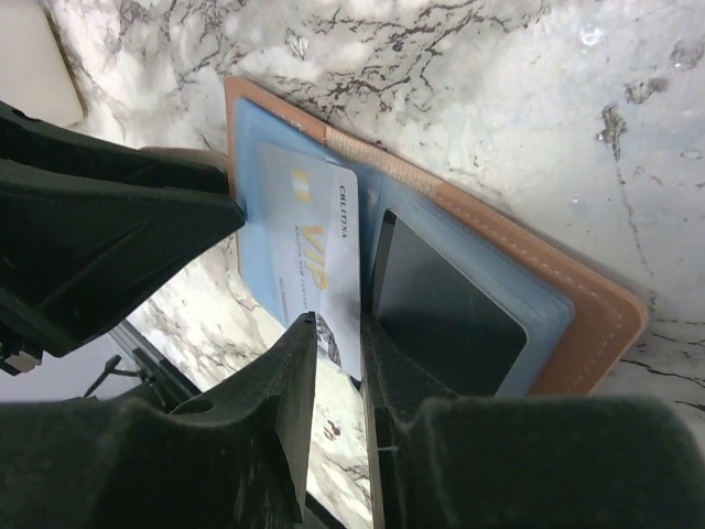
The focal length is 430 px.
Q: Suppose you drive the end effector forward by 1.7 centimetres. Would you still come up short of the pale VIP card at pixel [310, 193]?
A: yes
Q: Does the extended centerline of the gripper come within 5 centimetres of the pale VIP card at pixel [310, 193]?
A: yes
